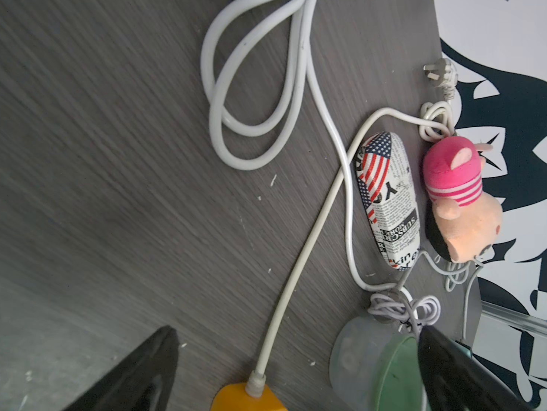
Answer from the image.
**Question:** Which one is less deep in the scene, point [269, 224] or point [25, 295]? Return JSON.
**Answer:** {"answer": "point [25, 295]"}

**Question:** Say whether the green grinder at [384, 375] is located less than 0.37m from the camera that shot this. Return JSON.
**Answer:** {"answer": true}

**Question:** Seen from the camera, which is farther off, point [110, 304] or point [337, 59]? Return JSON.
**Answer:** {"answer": "point [337, 59]"}

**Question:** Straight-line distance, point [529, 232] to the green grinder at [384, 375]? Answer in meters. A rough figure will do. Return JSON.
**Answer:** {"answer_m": 0.60}

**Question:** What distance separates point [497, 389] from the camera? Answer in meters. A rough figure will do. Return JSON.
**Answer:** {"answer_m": 0.06}

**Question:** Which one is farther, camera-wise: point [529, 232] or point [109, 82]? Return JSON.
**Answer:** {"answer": "point [529, 232]"}

